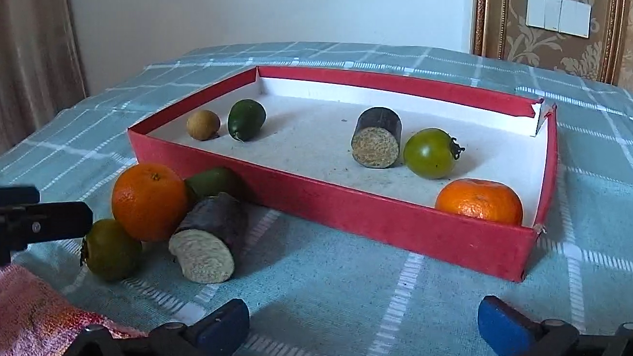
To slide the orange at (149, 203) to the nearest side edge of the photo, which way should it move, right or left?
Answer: Left
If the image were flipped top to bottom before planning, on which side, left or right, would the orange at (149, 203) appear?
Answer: Left
